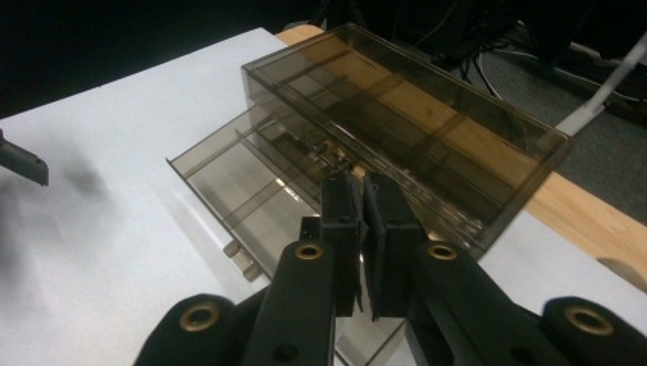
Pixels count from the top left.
The distance from the camera to the spot at 235,46 comes out to 19.1 inches.
The range from the camera to the spot at 646,107 is 53.0 inches.
Measured from the camera, the farther of the spot at 64,319 and the spot at 176,186 is the spot at 176,186.
